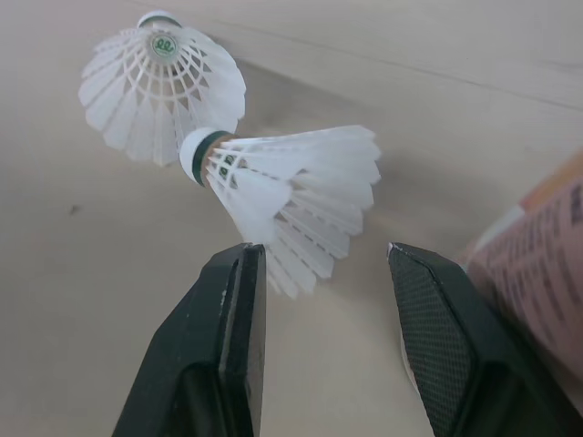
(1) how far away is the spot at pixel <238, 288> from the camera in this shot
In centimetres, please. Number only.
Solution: 7.2
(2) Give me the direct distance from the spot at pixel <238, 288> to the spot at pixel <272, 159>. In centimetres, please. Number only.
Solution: 6.8
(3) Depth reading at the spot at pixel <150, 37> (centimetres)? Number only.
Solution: 16.7
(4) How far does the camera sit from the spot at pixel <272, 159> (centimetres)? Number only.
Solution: 12.9
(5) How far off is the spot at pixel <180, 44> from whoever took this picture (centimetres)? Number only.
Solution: 17.0
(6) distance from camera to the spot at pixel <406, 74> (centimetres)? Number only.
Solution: 19.1
